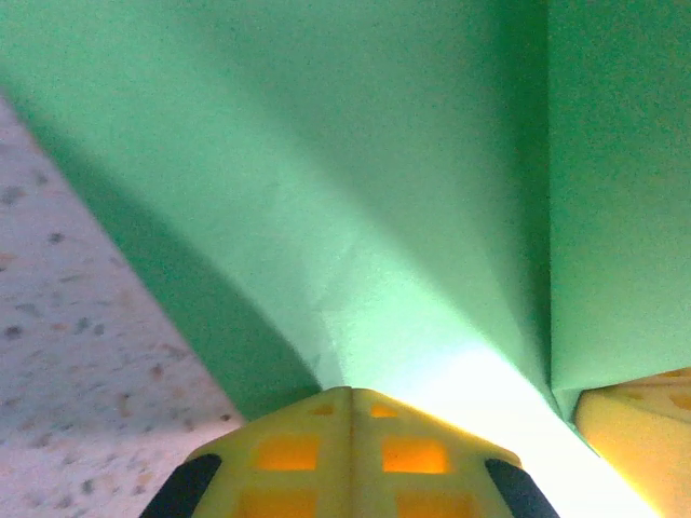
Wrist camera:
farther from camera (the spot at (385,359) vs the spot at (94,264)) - The spot at (385,359).
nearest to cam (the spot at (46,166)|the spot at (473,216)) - The spot at (46,166).
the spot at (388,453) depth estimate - 7.2 centimeters.
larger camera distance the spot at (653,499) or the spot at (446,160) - The spot at (653,499).
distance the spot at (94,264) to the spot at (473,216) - 7.9 centimeters.
